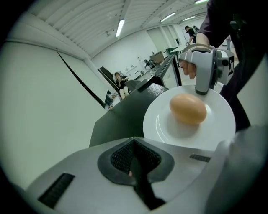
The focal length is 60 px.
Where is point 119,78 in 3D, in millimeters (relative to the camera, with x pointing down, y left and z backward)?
(-1074, 551, -2303)

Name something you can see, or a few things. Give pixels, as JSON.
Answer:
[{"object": "plate", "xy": [163, 125]}]

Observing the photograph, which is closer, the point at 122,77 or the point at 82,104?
the point at 82,104

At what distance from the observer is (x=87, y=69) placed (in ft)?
6.61

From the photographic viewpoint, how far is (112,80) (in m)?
3.08

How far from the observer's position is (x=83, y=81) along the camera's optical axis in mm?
1187

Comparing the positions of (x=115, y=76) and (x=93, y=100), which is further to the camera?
(x=115, y=76)

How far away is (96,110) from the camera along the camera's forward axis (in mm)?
1153

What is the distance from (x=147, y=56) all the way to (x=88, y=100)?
4776 mm

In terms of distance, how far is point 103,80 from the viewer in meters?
2.90

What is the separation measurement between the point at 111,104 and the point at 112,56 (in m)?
3.11

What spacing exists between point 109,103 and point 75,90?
5.326 ft

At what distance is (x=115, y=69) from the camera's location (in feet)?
11.67

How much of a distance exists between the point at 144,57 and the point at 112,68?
237.5 cm

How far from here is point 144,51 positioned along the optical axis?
3.56m

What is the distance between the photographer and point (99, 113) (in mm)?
1160

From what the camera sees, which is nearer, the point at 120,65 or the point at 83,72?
the point at 83,72

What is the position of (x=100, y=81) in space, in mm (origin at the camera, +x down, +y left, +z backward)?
(-1184, 1573, -2654)
